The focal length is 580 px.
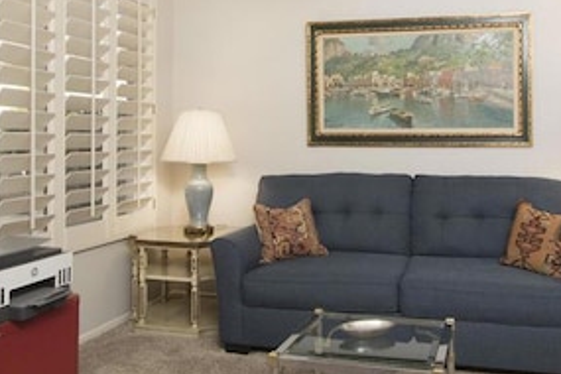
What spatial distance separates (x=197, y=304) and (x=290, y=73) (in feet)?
5.31

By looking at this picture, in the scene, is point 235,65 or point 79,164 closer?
point 79,164

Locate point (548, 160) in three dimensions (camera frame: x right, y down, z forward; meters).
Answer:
(1.66, -0.17, 3.47)

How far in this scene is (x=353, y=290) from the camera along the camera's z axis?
297 centimetres

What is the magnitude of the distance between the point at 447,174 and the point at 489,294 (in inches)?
42.3

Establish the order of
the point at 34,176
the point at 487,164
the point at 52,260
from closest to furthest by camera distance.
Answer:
the point at 52,260 < the point at 34,176 < the point at 487,164

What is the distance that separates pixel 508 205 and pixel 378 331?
1.40 m

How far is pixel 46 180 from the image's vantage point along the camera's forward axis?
10.1ft

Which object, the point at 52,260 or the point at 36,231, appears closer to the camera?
the point at 52,260

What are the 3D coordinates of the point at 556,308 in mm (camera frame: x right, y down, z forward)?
(1281, 555, 2654)

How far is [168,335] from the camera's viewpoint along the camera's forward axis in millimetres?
3497

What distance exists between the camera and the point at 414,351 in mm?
2093

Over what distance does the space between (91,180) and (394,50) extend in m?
2.01

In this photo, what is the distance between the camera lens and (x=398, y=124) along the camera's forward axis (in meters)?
3.73

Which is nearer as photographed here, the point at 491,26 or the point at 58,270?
the point at 58,270

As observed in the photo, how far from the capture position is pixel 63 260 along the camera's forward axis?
254 centimetres

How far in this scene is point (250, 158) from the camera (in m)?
4.08

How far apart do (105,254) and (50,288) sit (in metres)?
1.10

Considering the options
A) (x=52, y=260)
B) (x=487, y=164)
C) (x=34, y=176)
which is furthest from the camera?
(x=487, y=164)

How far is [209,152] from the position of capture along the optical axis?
3577 millimetres

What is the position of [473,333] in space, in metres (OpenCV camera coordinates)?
(0.94, 0.70, 2.80)

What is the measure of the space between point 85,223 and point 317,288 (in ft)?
4.43

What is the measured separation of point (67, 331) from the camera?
8.43 ft
